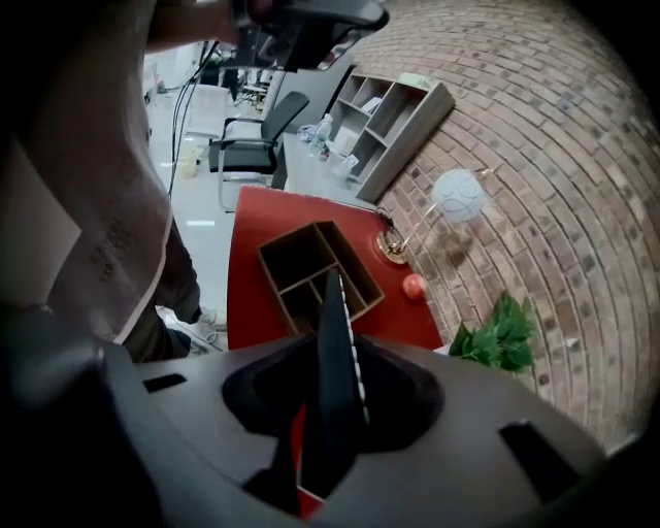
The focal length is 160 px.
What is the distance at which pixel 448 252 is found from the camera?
49.1 centimetres

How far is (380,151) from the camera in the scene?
0.75m

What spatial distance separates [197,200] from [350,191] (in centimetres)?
147.1

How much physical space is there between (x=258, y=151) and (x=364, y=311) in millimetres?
1471

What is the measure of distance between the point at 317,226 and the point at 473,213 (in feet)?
1.24

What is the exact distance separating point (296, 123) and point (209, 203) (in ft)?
3.52

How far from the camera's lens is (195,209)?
1.11 m

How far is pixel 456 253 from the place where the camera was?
464mm

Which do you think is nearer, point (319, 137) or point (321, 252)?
point (321, 252)

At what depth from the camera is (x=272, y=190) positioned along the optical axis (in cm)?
46.8

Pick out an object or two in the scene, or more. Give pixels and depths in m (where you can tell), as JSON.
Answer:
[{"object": "box", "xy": [315, 270]}, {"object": "remote control", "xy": [331, 310], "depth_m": 0.111}]

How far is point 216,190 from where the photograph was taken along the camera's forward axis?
1.30 metres

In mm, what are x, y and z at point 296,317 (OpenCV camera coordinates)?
(-75, 115, 302)

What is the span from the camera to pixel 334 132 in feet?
3.52

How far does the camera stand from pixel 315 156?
2.596 ft

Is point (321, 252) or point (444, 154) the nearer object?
point (321, 252)

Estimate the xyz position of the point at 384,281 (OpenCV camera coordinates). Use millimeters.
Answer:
(162, 64, 476)

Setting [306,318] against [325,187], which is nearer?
[306,318]
